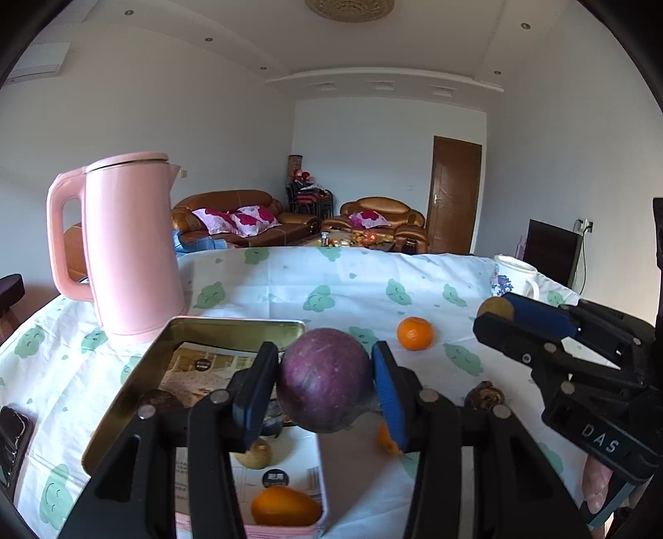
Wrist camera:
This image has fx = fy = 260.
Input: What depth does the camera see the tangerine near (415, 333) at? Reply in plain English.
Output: The estimated depth of the tangerine near (415, 333) from the camera is 11.2 inches.
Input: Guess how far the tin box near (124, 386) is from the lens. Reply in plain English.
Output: The range from the camera to the tin box near (124, 386) is 5.3 inches.
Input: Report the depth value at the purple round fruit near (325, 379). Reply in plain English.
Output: Relative to the camera, the purple round fruit near (325, 379) sits at a depth of 3.7 inches.
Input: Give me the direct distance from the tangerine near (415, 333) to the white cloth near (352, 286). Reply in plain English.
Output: The vector from the tangerine near (415, 333) to the white cloth near (352, 286) has a length of 6.9 inches.
